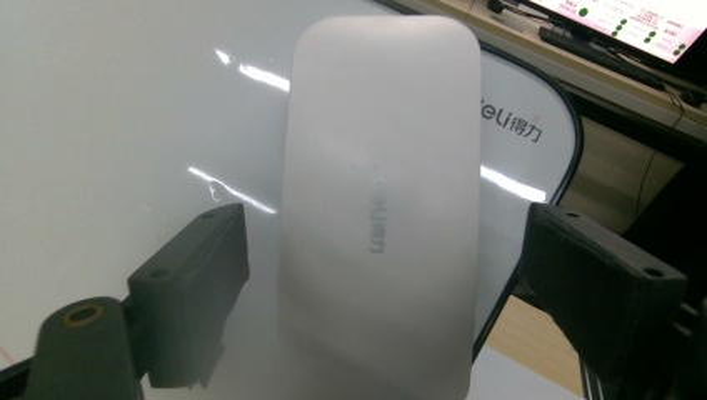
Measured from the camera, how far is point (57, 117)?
154mm

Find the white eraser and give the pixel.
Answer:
[384,207]

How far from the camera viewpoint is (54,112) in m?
0.15

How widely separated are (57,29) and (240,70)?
84 millimetres

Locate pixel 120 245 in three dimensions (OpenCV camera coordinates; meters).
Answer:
(-0.097, 0.019, 0.151)

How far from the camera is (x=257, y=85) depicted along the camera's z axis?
0.470 feet

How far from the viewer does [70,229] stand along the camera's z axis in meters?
0.15

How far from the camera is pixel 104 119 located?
0.15 m

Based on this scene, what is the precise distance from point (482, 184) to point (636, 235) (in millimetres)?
1500

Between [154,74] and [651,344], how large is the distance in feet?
0.58

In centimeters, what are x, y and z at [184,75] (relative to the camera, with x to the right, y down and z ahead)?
(-6.9, -5.1, 14.8)

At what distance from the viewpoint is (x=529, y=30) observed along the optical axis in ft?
3.94

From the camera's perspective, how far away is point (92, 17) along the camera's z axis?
152 millimetres

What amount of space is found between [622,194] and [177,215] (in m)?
1.59

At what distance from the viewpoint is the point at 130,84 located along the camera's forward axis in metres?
0.15

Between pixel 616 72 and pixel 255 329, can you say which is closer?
pixel 255 329

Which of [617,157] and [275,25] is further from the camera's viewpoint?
[617,157]

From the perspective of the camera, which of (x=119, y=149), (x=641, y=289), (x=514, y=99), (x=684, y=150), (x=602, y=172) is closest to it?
(x=641, y=289)
